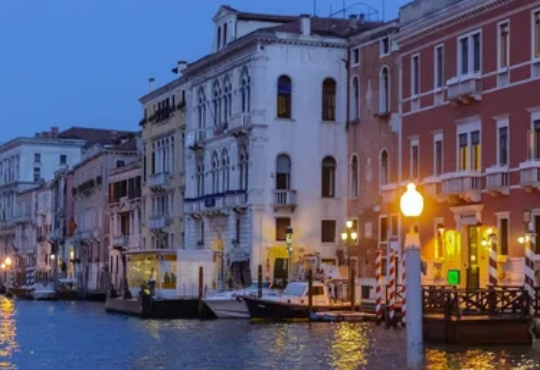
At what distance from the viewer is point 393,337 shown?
33598mm

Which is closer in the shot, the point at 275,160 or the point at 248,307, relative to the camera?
the point at 248,307

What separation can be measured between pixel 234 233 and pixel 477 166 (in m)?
18.3

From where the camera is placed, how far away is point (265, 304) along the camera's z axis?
41.7 m

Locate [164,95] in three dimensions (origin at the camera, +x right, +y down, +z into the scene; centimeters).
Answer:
(-514, -437, 6912)

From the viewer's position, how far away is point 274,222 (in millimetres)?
54421

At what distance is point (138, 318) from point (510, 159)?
1554 centimetres

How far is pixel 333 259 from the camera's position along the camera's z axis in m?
54.6

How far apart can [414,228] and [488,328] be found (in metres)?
11.4

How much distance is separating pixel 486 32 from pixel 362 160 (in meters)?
13.9

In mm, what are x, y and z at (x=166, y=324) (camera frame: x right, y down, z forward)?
(-3123, 4210, 42541)

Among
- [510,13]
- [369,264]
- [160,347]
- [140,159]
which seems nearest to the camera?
[160,347]

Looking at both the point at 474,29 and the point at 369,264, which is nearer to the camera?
the point at 474,29

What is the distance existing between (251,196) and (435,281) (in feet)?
46.0

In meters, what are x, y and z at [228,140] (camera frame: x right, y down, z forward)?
(-1.69, -1.80, 57.21)

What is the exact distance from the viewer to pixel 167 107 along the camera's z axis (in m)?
68.3

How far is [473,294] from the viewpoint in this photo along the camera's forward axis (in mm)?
30568

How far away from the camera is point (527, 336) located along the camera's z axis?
29288 millimetres

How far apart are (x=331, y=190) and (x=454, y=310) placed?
24.6 metres

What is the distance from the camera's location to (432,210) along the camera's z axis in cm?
4239

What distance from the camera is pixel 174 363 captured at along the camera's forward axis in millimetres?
26057

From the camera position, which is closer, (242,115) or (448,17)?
(448,17)

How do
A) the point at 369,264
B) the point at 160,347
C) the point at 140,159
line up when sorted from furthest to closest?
1. the point at 140,159
2. the point at 369,264
3. the point at 160,347
